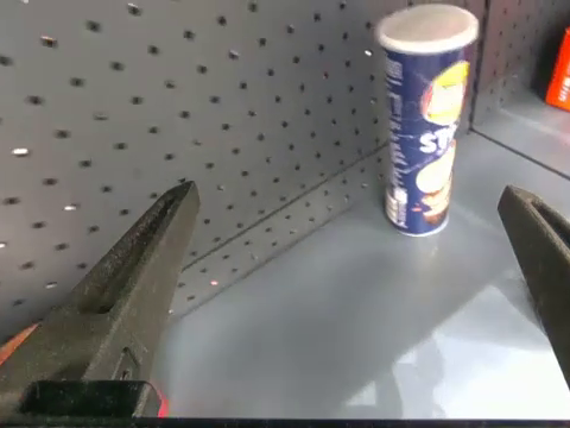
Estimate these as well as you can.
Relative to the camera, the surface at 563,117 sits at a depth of 0.481 meters.
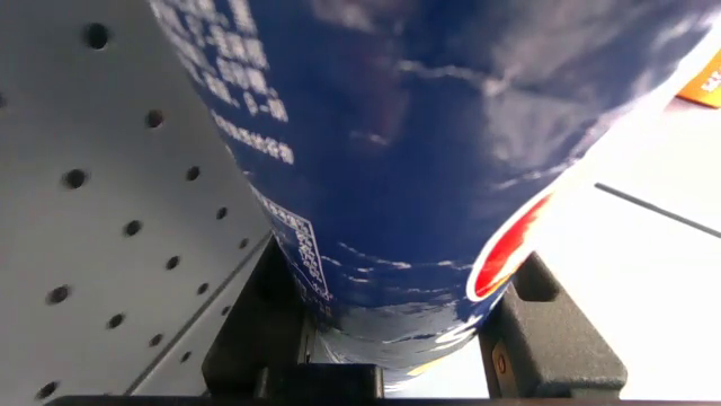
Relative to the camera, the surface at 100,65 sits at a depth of 0.082 meters.
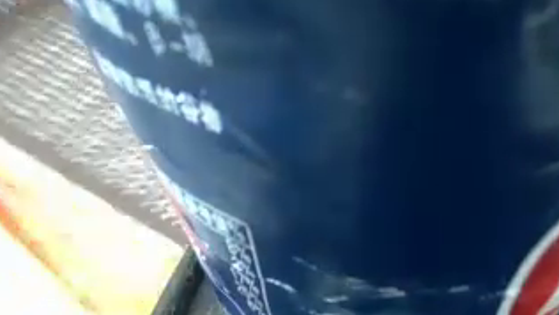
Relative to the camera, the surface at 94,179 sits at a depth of 0.510 meters.
